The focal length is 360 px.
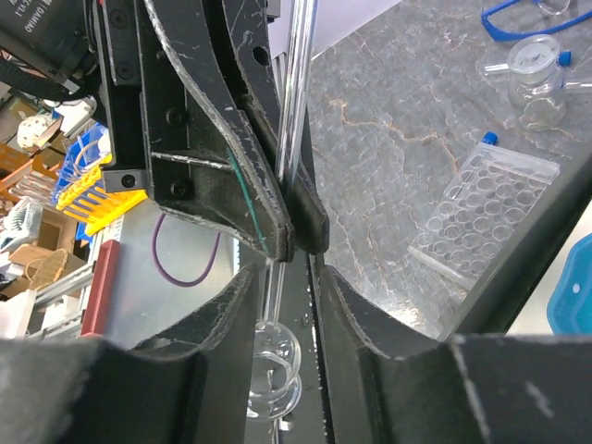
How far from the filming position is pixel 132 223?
0.789 metres

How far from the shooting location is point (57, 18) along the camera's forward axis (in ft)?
0.586

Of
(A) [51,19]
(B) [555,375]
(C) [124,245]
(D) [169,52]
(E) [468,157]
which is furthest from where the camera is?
(C) [124,245]

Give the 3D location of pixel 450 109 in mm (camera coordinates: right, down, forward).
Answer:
(190, -138, 439)

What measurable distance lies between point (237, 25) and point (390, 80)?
1.405 feet

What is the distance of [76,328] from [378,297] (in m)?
0.623

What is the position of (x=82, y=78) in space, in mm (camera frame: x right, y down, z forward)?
(-121, -83, 205)

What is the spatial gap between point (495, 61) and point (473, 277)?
276mm

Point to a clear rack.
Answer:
(490, 203)

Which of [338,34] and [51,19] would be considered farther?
[338,34]

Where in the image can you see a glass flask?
(532, 69)

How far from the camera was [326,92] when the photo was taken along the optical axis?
1.929ft

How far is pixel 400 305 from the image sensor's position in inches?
15.03

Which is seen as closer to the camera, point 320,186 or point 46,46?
point 46,46

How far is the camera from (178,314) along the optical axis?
58.1cm

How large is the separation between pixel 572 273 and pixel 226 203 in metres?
0.258

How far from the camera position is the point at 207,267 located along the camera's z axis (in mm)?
585

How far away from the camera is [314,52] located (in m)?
0.649

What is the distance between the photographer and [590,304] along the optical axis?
0.253 metres
